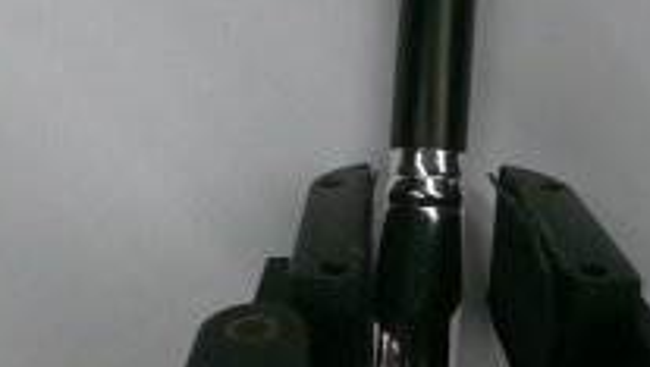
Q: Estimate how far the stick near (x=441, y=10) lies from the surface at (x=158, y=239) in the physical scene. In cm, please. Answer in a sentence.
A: The straight-line distance between the surface at (x=158, y=239) and the stick near (x=441, y=10) is 6 cm.
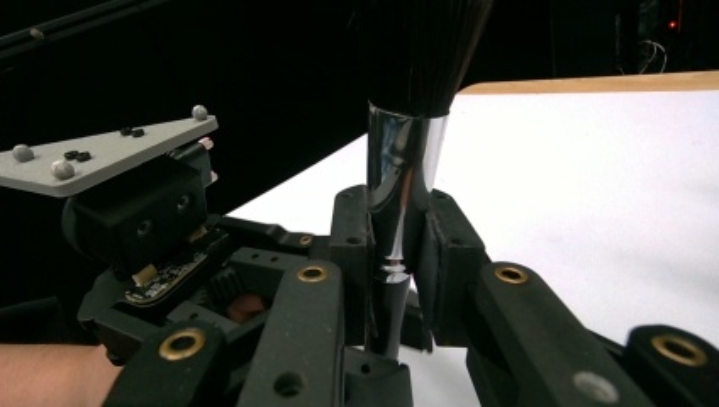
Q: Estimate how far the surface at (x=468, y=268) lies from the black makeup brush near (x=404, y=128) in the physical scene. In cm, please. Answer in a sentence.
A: The straight-line distance between the black makeup brush near (x=404, y=128) and the surface at (x=468, y=268) is 3 cm.
